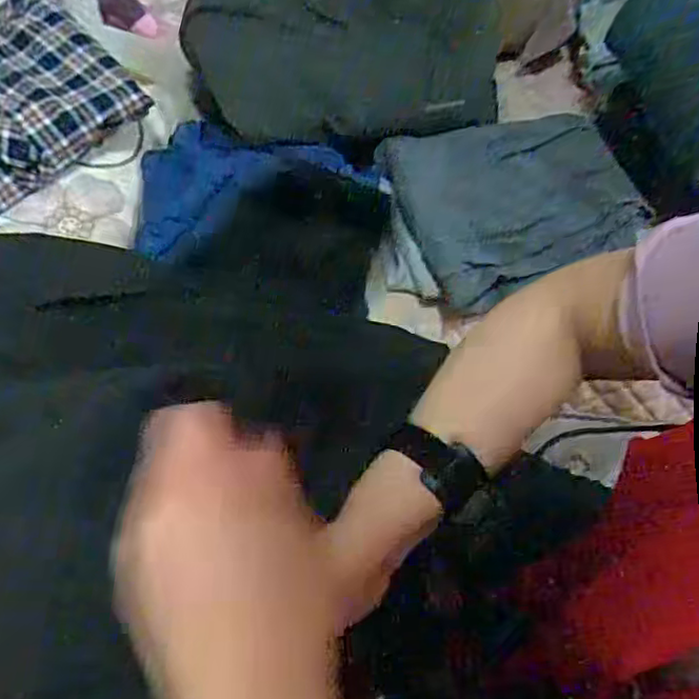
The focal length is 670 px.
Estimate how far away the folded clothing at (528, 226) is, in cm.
67.6
